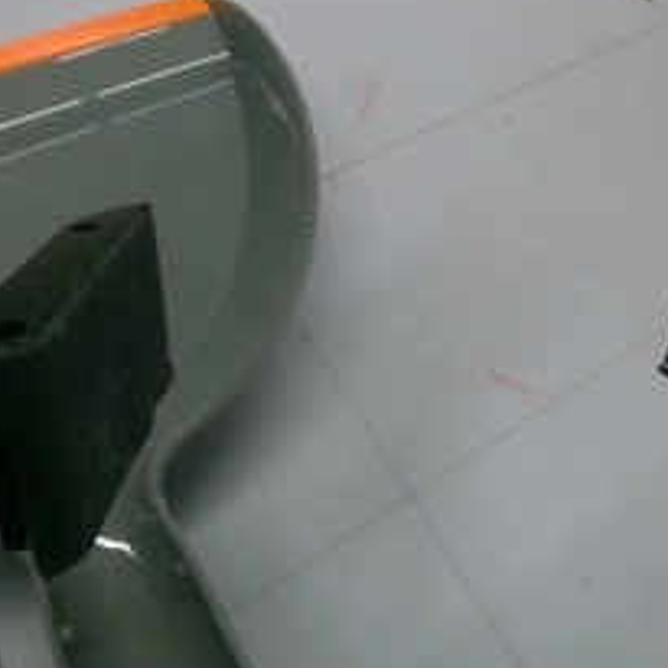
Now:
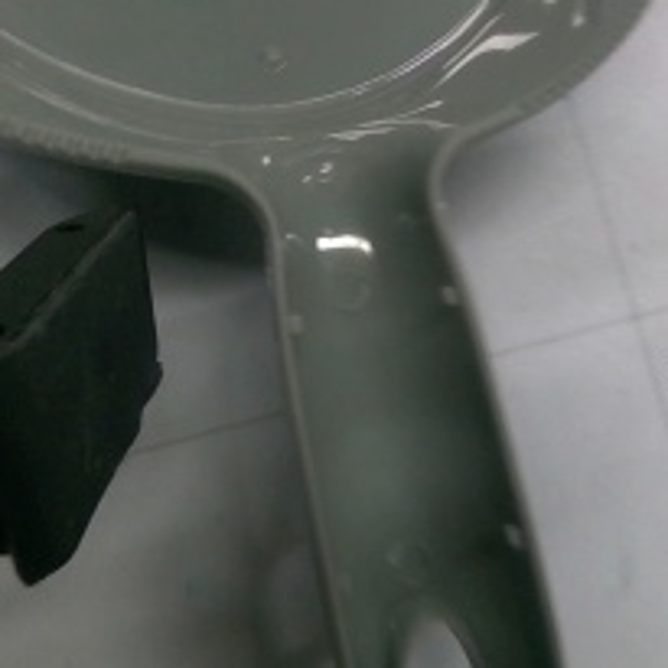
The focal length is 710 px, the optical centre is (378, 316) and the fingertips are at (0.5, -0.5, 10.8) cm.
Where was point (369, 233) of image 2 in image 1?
[125, 534]
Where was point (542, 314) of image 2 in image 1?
[330, 524]
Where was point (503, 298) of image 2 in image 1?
[295, 522]
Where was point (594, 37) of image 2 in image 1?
[269, 301]
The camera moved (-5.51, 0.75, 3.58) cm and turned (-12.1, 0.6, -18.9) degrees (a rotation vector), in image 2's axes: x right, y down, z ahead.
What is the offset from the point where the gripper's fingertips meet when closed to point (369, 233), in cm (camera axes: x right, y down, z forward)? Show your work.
In image 1: (125, 534)
Lens distortion: small
Without the rotation = (125, 534) rotated by (12.1, -0.6, 18.9) degrees = (93, 290)
Parallax in x = 93 - 369 = -276 px
Pixels from centre = 93 - 378 = -285 px
Depth = (focal length × move right - pixels from centre × move ahead) / parallax = (710 × (-5.51) - (-285) × 3.58) / (-276) = (-3912.1 - (-1020.3)) / (-276) = -2891.8 / (-276) = 10.5 cm
Right of the camera = (x - centre x) × depth / focal length = (369 - 378) × 10.5 / 710 = -0.1 cm
Down from the camera = (y - centre y) × depth / focal length = (233 - 316) × 10.5 / 710 = -1.2 cm
From the fingertips = (right, down, depth) - fingertips = (-0.1, -1.2, 10.5) - (0.5, -0.5, 10.8) = (-0.6, -0.7, -0.3) cm
Would the fingertips close on that exact spot? yes
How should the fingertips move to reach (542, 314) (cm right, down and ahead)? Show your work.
In image 1: (330, 524)
Lens distortion: small
Without the rotation = (330, 524) rotated by (12.1, -0.6, 18.9) degrees = (286, 345)
Parallax in x = 286 - 542 = -256 px
Pixels from centre = 286 - 378 = -92 px
Depth = (focal length × move right - pixels from centre × move ahead) / parallax = (710 × (-5.51) - (-92) × 3.58) / (-256) = (-3912.1 - (-329.36)) / (-256) = -3582.74 / (-256) = 14.0 cm
Right of the camera = (x - centre x) × depth / focal length = (542 - 378) × 14.0 / 710 = 3.2 cm
Down from the camera = (y - centre y) × depth / focal length = (314 - 316) × 14.0 / 710 = 0.0 cm
From the fingertips = (right, down, depth) - fingertips = (3.2, 0.0, 14.0) - (0.5, -0.5, 10.8) = (2.7, 0.5, 3.2) cm
Would the fingertips close on that exact spot? no
